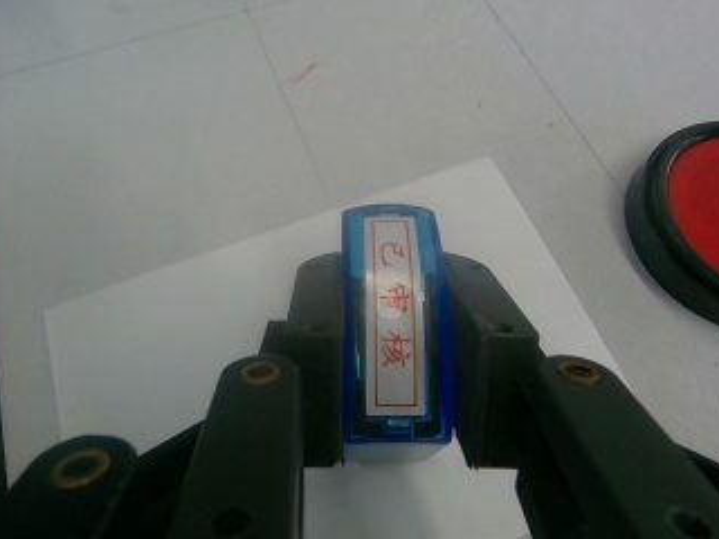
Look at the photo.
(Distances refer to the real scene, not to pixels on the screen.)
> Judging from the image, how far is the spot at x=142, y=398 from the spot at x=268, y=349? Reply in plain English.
2.9 inches or so.
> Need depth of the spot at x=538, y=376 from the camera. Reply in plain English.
Around 2.8 inches.
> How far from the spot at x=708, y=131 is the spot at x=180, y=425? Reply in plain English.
I'd say 7.3 inches.
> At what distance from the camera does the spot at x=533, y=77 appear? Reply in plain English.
7.2 inches or so.
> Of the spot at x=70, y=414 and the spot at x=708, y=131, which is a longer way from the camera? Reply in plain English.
the spot at x=708, y=131
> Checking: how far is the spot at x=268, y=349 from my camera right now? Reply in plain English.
Its depth is about 3.2 inches.
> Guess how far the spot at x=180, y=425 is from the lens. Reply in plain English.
Roughly 5.1 inches from the viewpoint.
